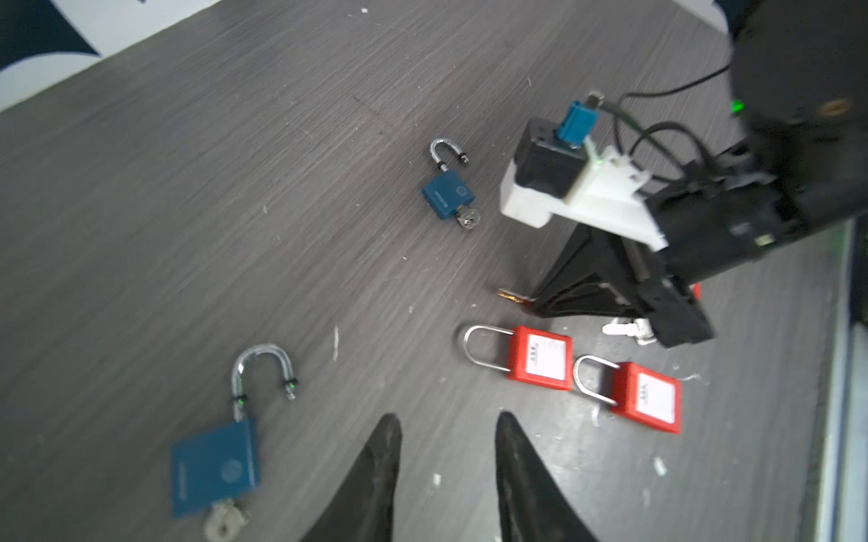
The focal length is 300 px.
- A card covers exactly one half of the image, left or right. Which half must it be if the shackle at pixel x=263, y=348 is showing?
= right
- From the camera's view, if a tape measure were pulled out from the gripper to reach the shackle, which way would it extend, right or left?
= left
